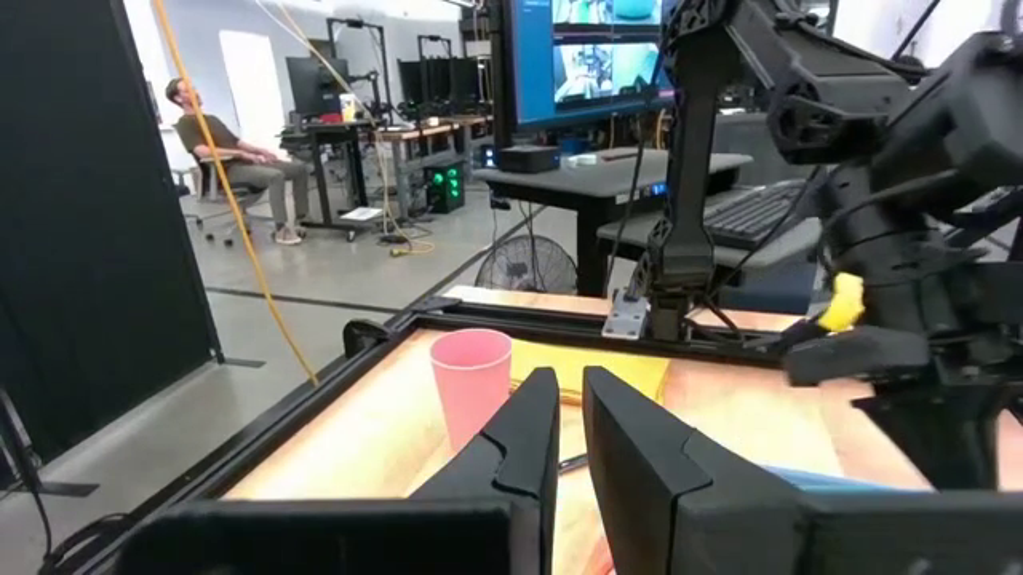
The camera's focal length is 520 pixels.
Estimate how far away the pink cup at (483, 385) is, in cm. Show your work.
True span ≈ 6.6 cm
Endpoints: (440, 394), (509, 380)
Span in the image = √((509 - 440)² + (394 - 380)²) = 70 px
Depth = focal length · true span / span in the image = 520 · 6.6 / 70 = 49.0 cm
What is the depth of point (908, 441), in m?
0.28
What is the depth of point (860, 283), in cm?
28.4
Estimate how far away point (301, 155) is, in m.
4.55
